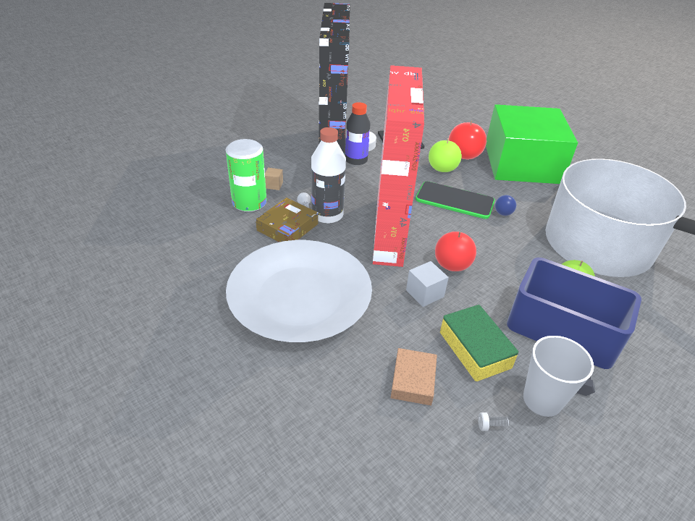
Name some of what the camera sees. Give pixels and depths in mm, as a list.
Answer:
- bin (580, 299): 838 mm
- plate (298, 291): 865 mm

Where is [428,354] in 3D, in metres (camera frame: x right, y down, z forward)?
(0.114, 0.132, 0.757)

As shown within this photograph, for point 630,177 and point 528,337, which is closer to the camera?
point 528,337

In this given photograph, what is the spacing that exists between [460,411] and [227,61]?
1.24 metres

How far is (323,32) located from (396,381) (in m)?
0.63

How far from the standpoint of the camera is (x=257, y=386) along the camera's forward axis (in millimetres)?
731

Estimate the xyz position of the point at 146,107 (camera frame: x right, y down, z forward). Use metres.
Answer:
(-0.492, -0.375, 1.322)

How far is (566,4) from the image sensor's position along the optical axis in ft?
6.90

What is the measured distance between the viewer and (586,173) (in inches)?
39.82

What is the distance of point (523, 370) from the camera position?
2.527 feet

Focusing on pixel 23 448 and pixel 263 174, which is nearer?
pixel 23 448

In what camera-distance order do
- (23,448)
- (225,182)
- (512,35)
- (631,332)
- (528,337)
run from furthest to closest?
(512,35), (225,182), (528,337), (631,332), (23,448)

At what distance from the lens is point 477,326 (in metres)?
0.78

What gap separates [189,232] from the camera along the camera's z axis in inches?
38.17

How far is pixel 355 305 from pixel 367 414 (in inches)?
7.18

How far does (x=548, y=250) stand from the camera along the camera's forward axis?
973mm

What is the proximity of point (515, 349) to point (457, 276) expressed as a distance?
0.646 feet

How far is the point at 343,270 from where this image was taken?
0.89 metres
